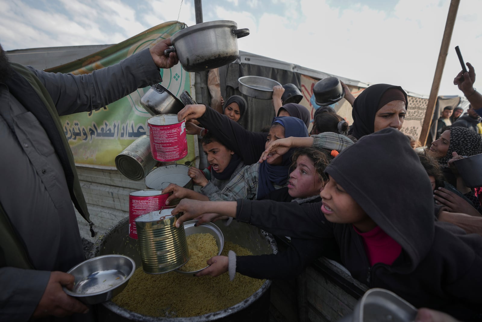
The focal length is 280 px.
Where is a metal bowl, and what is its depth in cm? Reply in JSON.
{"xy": [101, 278], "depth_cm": 81.8}
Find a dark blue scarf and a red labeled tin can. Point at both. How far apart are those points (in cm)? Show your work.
Dark blue scarf: at (283, 168), depth ≈ 125.0 cm
Red labeled tin can: at (143, 206), depth ≈ 98.3 cm
Offset in the image plane ≈ 53.8 cm
Depth offset = 125.0 - 98.3 = 26.7 cm
Distance = sqrt(offset in the image plane^2 + depth offset^2) = sqrt(53.8^2 + 26.7^2) = 60.1 cm
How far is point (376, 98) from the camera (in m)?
1.233
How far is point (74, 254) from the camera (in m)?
0.879
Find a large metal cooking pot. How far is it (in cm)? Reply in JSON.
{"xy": [207, 44], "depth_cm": 104.4}
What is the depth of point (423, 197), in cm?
61.2
